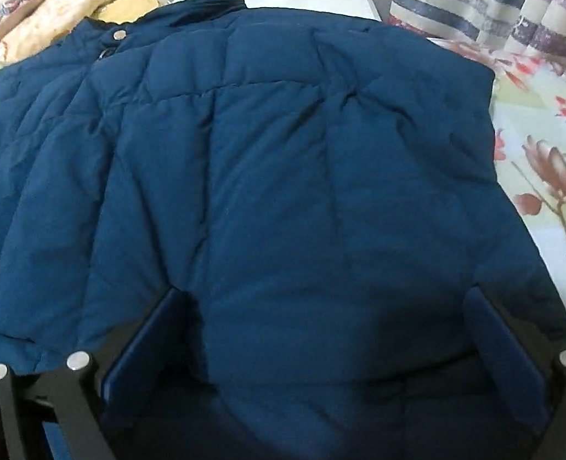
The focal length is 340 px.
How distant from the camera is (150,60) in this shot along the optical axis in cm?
17.5

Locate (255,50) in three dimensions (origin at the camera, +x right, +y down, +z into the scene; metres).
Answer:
(-0.017, -0.099, 0.169)

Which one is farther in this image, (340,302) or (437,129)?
(437,129)

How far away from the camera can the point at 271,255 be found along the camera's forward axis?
0.380 ft

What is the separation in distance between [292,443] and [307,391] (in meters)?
0.018

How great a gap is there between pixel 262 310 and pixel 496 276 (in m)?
0.080

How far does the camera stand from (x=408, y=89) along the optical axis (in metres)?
0.148

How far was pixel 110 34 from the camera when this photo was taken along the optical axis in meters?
0.232

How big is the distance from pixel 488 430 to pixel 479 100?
15.7 centimetres

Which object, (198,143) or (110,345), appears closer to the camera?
(110,345)

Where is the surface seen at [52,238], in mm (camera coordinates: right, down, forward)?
(-100, 6, 122)

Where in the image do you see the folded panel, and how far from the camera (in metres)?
(299, 164), 0.133 metres

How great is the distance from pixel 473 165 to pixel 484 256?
0.134ft

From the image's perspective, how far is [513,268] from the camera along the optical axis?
0.328 ft

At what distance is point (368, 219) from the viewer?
11.9cm

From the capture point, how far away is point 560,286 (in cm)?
12.7

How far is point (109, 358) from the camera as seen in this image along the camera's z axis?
0.075 metres

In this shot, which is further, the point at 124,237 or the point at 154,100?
the point at 154,100
